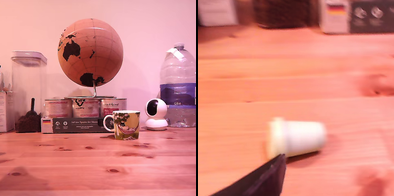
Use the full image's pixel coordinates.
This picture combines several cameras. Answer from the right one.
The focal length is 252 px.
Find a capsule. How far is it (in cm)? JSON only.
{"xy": [296, 137], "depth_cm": 19.8}
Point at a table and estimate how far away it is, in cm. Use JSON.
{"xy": [389, 58], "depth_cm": 35.9}
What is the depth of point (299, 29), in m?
0.43
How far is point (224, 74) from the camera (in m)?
0.31
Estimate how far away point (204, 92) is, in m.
0.28
